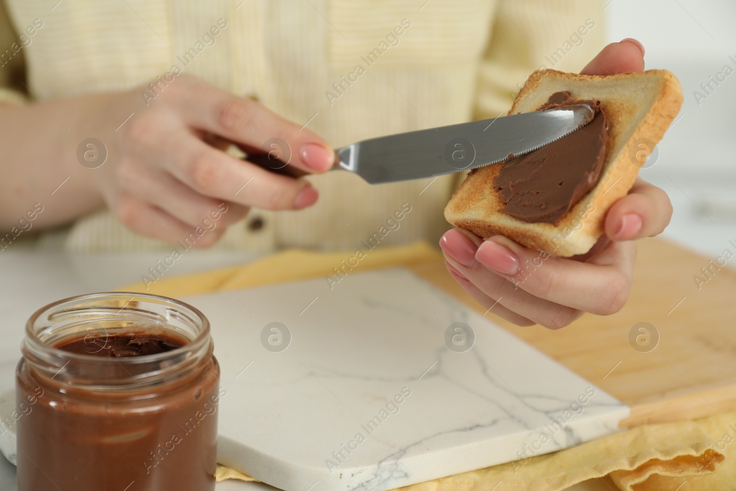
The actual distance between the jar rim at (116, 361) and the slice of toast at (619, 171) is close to 0.223 m.
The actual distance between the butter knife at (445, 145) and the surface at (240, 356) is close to 0.155 m.
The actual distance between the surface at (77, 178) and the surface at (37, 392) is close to 0.271 m.
